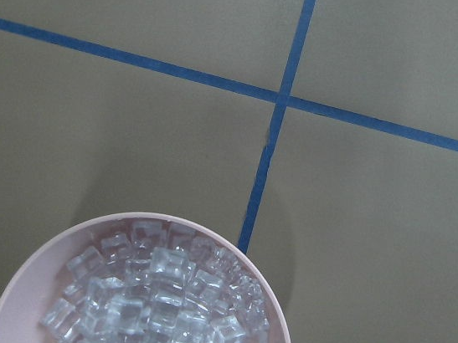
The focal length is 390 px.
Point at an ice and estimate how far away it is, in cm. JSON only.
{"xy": [63, 319], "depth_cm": 30.1}
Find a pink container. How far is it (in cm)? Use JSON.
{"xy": [37, 285], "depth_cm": 28.1}
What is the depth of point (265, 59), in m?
0.355
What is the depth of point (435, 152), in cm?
35.2
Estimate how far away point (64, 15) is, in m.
0.357
